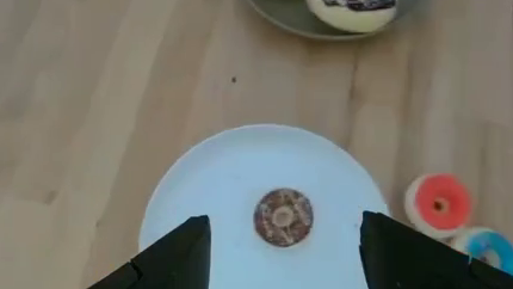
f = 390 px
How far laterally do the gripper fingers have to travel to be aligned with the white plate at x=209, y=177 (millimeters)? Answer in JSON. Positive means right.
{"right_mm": -43}
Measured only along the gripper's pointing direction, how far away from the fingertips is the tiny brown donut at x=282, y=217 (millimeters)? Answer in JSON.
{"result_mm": 170}
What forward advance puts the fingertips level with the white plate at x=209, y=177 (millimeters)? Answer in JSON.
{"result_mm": 207}
